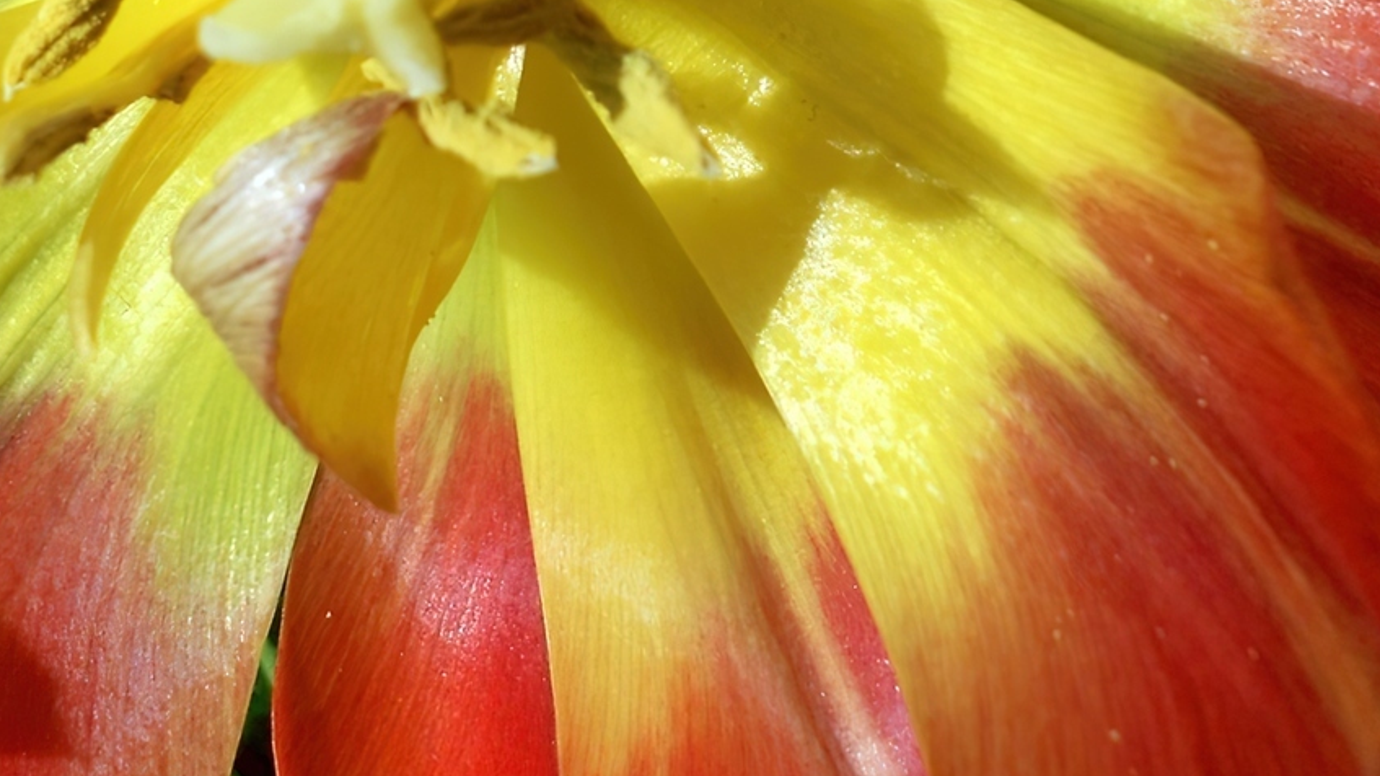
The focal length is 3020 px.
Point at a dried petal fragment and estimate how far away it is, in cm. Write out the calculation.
Location: (333, 273)
Edges: (316, 457), (349, 97)
Span in the image = sqrt((349 - 316)^2 + (457 - 97)^2) = 362 px
True span ≈ 1.5 cm
Depth = focal length * true span / span in the image = 3020 * 1.5 / 362 = 12.5 cm
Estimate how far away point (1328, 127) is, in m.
0.132
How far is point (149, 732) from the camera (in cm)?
14.5
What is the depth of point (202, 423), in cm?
14.7
